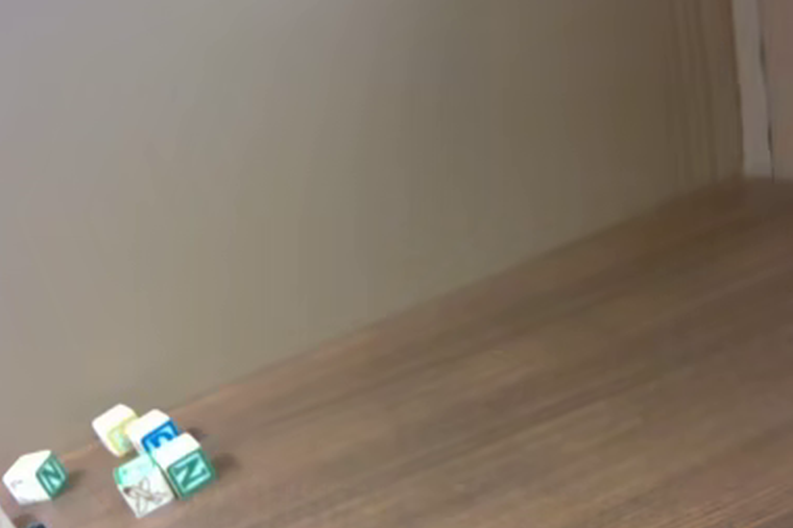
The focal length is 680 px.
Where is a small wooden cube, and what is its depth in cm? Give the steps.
Location: (36, 478)
Edges: (21, 456), (49, 497)
Apparent span = √((49 - 21)² + (497 - 456)²) = 50 px
Real span ≈ 4.1 cm
Depth = focal length × real span / apparent span = 680 × 4.1 / 50 = 55.8 cm
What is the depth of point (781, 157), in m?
0.651
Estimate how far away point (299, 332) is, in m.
0.637
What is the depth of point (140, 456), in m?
0.549
